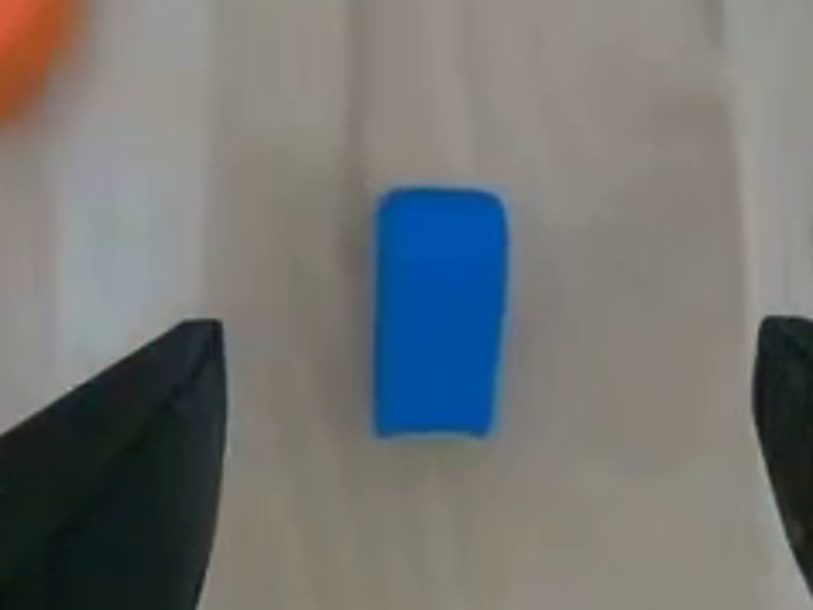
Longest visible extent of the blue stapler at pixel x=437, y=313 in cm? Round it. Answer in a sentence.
That's around 4 centimetres.
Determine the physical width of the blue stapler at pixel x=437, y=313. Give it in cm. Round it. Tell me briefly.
Around 2 centimetres across.
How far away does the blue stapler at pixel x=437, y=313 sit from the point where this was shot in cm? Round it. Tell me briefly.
17 centimetres from the camera.
